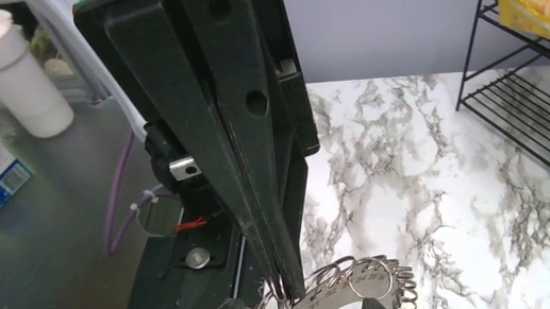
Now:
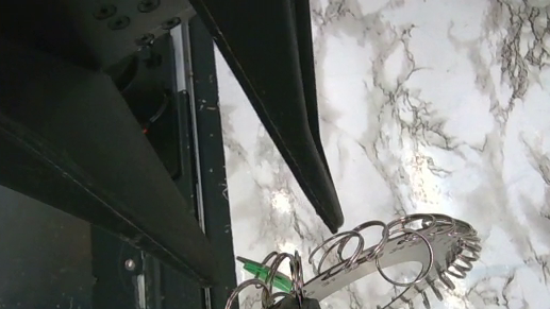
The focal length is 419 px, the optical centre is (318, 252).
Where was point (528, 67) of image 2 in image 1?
[533, 244]
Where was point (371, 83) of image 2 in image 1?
[404, 228]
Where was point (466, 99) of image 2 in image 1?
[481, 258]
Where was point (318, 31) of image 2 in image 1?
[367, 179]
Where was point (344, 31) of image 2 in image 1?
[387, 184]
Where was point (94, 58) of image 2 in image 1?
moved
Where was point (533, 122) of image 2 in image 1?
[534, 288]
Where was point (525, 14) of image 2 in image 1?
[533, 204]
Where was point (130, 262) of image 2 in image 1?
out of view
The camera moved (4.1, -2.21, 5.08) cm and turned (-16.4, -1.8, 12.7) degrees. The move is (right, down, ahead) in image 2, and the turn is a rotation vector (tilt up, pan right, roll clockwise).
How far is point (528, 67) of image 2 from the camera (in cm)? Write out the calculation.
In image 1: (533, 244)
Lens distortion: small
With the camera's turn undone = (533, 244) rotated by (16.4, 1.8, -12.7) degrees = (543, 66)
Disparity in x = 543 - 528 = 15 px
Pixels from centre = 543 - 318 = 225 px
Depth = (focal length · move right - pixels from centre · move ahead) / disparity = (419 · 4.1 - 225 · 5.08) / 15 = (1717.9 - 1143) / 15 = 574.9 / 15 = 38.3 cm
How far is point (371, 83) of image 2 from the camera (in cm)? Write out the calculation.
In image 1: (404, 228)
Lens distortion: small
With the camera's turn undone = (404, 228) rotated by (16.4, 1.8, -12.7) degrees = (402, 81)
Disparity in x = 402 - 371 = 31 px
Pixels from centre = 402 - 318 = 84 px
Depth = (focal length · move right - pixels from centre · move ahead) / disparity = (419 · 4.1 - 84 · 5.08) / 31 = (1717.9 - 426.72) / 31 = 1291.18 / 31 = 41.7 cm
